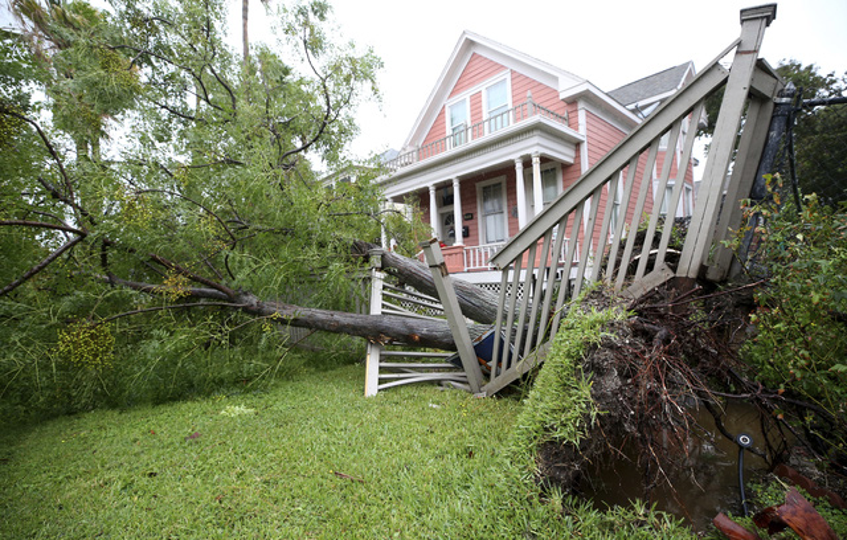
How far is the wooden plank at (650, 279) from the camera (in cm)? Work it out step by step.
Opposite edges: (623, 297), (670, 268)
Actual size ≈ 29.3 cm
Size in pixels = √((670 - 623)² + (297 - 268)²) = 55 px
Focal length ≈ 360 px
Depth = focal length · actual size / size in pixels = 360 · 29.3 / 55 = 191.8 cm
